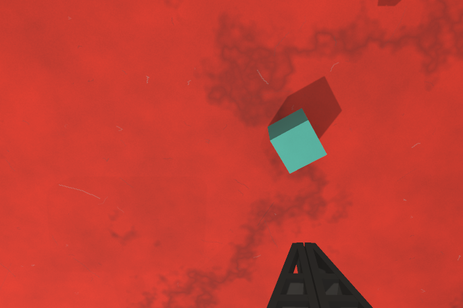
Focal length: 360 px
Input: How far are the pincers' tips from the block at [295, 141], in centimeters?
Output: 9.3 cm
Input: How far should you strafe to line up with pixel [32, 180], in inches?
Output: Left by 7.6 in
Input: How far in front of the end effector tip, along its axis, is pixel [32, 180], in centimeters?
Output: 11.8 cm
